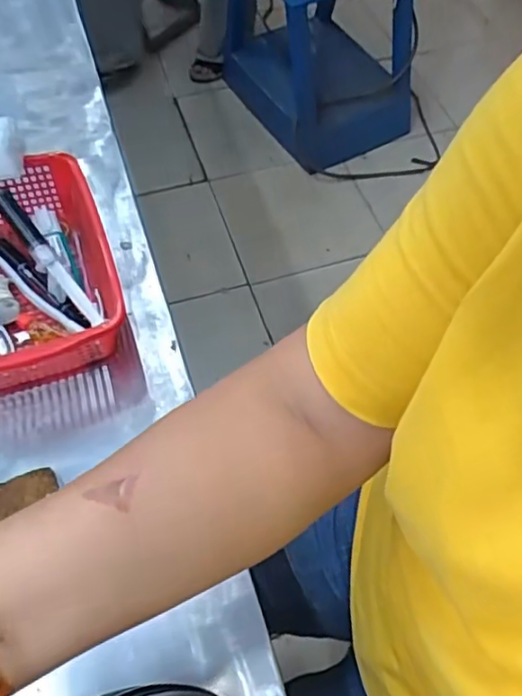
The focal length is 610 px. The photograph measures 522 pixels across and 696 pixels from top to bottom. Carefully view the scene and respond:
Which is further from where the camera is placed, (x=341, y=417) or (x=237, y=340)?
(x=237, y=340)

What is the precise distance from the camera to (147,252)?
0.61 metres

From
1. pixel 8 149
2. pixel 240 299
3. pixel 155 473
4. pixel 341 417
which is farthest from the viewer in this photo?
pixel 240 299

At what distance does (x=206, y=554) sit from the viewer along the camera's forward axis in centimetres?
27.3

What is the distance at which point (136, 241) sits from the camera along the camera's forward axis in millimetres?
621

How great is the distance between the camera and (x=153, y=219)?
1.69m

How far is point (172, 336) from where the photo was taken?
55.9 cm

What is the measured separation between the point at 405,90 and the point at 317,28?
1.128ft

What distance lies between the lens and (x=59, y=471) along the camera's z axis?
0.49 meters

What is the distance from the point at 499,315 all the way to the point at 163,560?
168 millimetres

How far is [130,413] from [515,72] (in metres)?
0.39

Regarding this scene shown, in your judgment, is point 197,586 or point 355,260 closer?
point 197,586

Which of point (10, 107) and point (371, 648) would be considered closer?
point (371, 648)

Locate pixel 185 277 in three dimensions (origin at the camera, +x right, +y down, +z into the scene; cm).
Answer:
(-18.5, -17.7, 156.1)

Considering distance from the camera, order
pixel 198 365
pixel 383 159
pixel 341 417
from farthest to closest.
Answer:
1. pixel 383 159
2. pixel 198 365
3. pixel 341 417

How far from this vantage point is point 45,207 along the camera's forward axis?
2.039 feet

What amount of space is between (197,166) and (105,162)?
1.17 metres

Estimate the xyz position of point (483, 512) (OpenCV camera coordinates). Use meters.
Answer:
(0.082, 0.060, 0.219)

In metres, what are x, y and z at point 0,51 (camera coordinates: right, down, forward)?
(-0.319, -0.365, 0.790)

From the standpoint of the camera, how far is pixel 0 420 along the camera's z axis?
518mm

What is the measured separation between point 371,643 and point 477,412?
0.24 m

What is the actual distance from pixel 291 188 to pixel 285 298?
0.36m

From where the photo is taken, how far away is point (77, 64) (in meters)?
0.78
